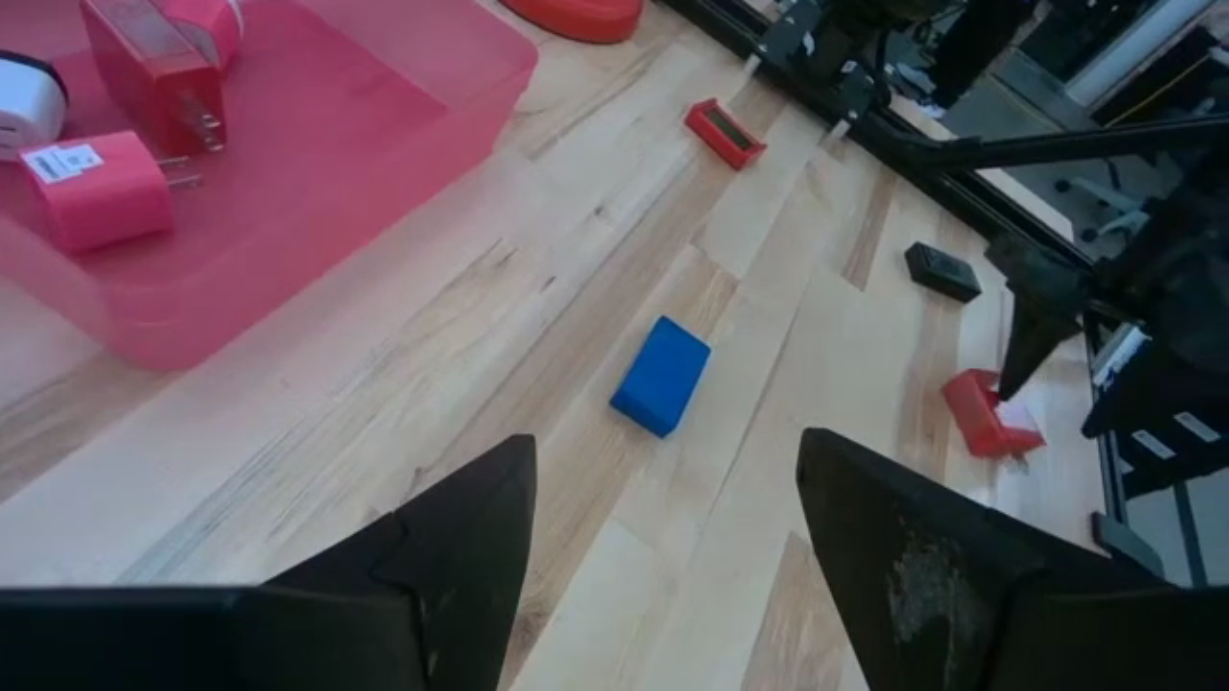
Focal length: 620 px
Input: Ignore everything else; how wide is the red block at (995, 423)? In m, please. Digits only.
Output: 0.040
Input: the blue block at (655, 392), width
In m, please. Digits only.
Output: 0.036
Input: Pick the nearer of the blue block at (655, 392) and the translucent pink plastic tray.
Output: blue block
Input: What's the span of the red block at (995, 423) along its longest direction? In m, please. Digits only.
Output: 0.062
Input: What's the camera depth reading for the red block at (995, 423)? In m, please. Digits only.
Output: 0.425
